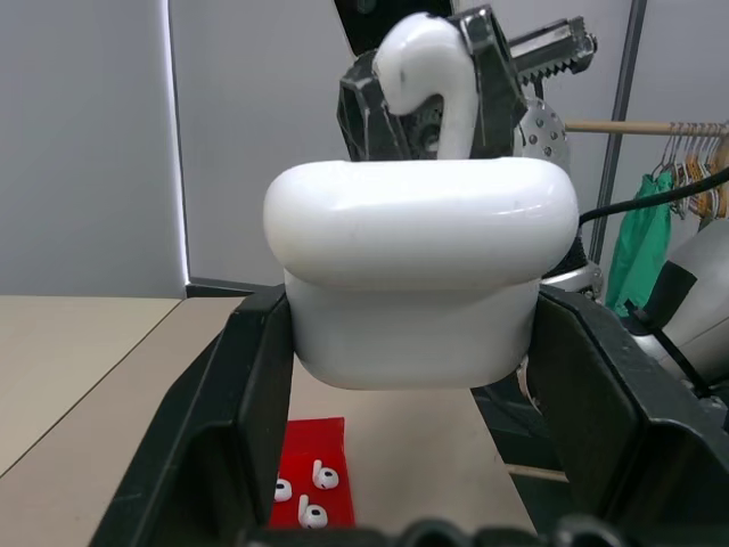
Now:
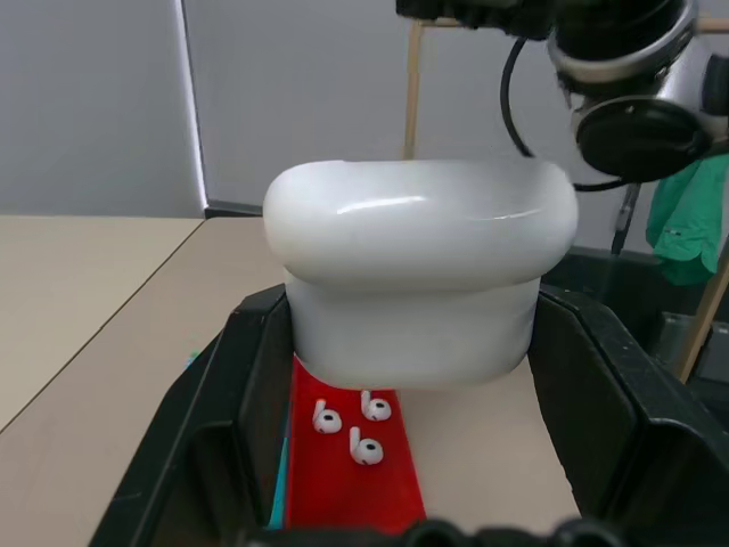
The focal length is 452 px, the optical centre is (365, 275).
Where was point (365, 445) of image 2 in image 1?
[310, 510]
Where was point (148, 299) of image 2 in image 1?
[122, 376]
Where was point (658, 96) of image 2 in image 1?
hidden
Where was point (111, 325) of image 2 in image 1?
[84, 402]
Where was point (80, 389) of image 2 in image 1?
[48, 464]
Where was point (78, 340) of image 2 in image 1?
[50, 416]
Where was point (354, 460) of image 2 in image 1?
[301, 525]
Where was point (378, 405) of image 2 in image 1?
[327, 473]
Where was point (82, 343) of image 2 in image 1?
[54, 420]
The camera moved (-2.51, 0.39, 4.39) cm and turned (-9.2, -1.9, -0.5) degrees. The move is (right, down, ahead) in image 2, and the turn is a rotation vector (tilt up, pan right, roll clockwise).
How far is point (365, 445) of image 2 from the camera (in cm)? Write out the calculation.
Same point in image 1: (310, 510)
Lens distortion: small
Corrected for the turn = (310, 510) rotated by (9.2, 1.9, 0.5) degrees = (327, 423)
Shift in x = 327 - 365 = -38 px
Pixels from centre = 327 - 365 = -38 px
Depth = (focal length · move right - pixels from centre · move ahead) / shift = (452 · (-2.51) - (-38) · 4.39) / (-38) = (-1134.52 - (-166.82)) / (-38) = -967.7 / (-38) = 25.5 cm
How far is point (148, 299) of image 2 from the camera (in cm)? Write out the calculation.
Same point in image 1: (122, 376)
Lens distortion: small
Corrected for the turn = (122, 376) rotated by (9.2, 1.9, 0.5) degrees = (145, 299)
Shift in x = 145 - 148 = -3 px, too small to triangulate
Depth ≈ 44.5 cm
